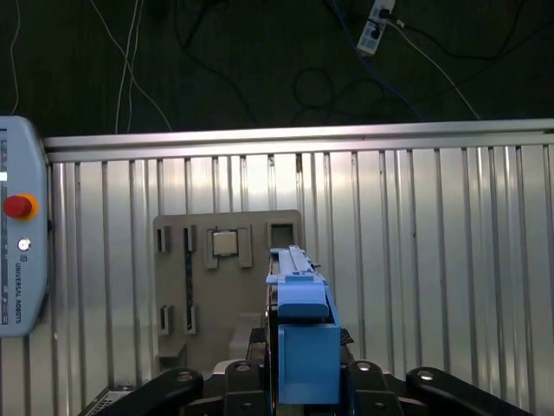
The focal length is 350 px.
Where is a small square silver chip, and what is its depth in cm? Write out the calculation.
Pixel: (225, 243)
Edge pixels: (225, 230), (225, 256)
Size in the image = 256 - 230 = 26 px
Real size ≈ 3.4 cm
Distance = focal length × real size / size in the image = 350 × 3.4 / 26 = 45.8 cm
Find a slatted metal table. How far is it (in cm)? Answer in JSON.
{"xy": [432, 261], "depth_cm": 49.2}
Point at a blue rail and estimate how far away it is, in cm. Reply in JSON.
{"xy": [303, 334], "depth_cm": 11.5}
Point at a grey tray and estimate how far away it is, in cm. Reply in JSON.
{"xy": [177, 261], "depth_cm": 48.0}
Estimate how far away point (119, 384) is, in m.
0.484
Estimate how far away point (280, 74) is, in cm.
133.4
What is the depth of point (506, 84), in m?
1.356
